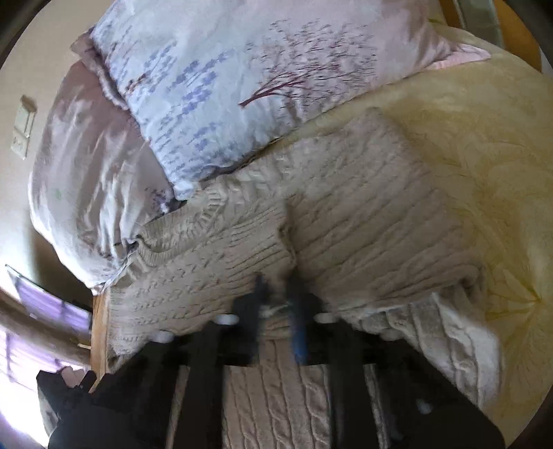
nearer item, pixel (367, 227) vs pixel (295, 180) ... Pixel (367, 227).
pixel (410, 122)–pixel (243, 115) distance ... 14 centimeters.
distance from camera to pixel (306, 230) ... 13 centimeters.
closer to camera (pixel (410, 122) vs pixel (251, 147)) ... Pixel (410, 122).
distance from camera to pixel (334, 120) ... 18 centimeters.
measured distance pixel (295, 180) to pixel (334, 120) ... 8 centimeters.
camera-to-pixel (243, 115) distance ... 17 centimeters.
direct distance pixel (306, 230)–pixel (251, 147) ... 11 centimeters.
